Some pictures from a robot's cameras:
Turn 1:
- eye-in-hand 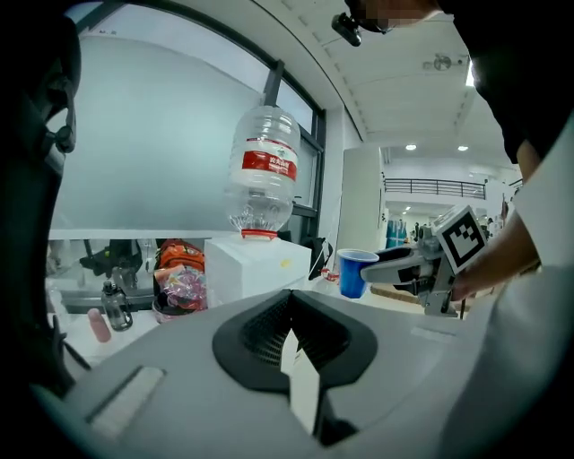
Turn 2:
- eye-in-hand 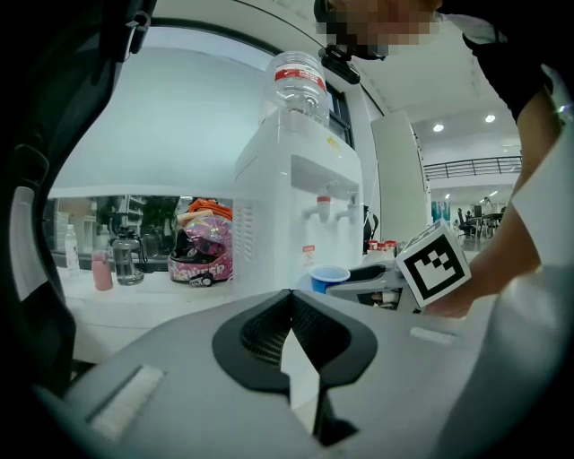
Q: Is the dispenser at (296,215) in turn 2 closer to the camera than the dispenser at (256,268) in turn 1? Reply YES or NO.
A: YES
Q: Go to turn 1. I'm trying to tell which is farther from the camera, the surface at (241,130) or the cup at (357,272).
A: surface at (241,130)
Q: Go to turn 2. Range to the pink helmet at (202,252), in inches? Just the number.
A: 15.6
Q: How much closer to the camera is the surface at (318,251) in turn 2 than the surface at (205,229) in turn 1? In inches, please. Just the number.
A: 18.6
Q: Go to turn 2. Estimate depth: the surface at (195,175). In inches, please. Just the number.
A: 23.9
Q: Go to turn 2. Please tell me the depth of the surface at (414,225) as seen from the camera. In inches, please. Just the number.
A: 35.1
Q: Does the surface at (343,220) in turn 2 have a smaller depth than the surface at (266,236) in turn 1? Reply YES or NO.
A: YES
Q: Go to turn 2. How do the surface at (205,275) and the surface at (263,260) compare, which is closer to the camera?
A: surface at (263,260)
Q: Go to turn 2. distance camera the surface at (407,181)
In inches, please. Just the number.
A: 36.6
